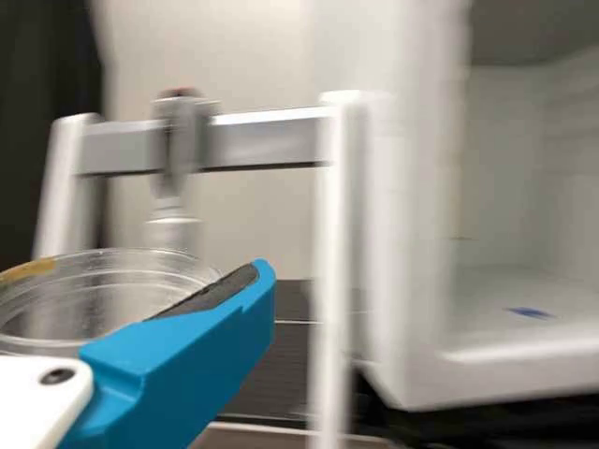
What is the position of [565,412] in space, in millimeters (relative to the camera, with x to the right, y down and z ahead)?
(181, 128, 287)

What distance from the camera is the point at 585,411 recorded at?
0.284 meters

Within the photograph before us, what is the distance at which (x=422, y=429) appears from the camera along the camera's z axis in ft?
0.920

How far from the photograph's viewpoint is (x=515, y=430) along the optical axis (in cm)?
28.1

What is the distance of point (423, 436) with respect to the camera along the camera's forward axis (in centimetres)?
27.8

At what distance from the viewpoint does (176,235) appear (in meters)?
0.332

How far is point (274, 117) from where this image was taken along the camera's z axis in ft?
1.110

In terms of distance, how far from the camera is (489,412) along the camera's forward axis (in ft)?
0.943

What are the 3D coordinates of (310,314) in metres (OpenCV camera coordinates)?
(0.016, 0.128, 0.593)

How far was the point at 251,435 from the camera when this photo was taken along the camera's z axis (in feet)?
1.104
